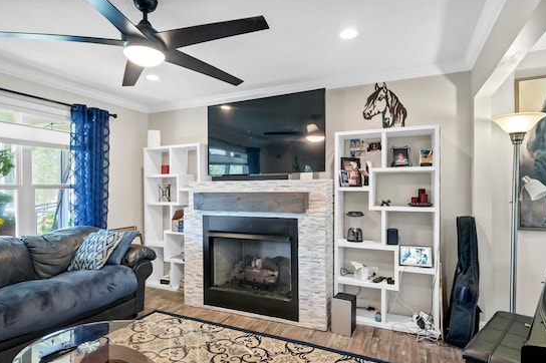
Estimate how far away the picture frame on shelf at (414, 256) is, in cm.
289.3
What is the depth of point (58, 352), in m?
1.89
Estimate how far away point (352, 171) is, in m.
3.07
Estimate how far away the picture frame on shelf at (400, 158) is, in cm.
294.1
